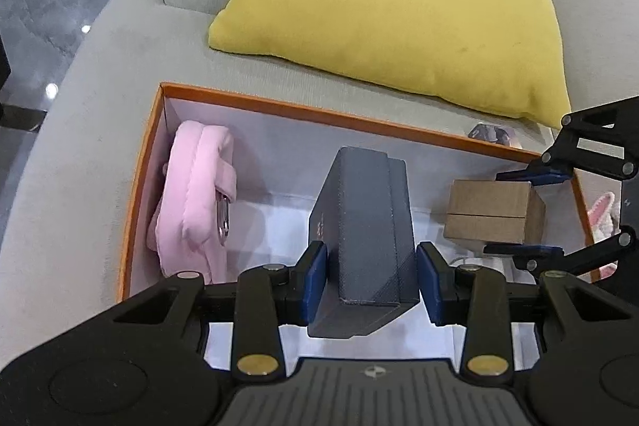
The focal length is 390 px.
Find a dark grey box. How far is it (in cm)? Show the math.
Position in the image: (361, 217)
Opposite edges: (324, 242), (413, 243)
Size in pixels = sqrt((413 - 324)^2 + (243 - 242)^2) = 89 px
Physical size: about 3.4 cm
Depth = focal length * physical size / size in pixels = 390 * 3.4 / 89 = 14.9 cm
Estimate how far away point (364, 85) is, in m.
0.412
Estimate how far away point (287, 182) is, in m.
0.275
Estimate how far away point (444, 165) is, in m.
0.278
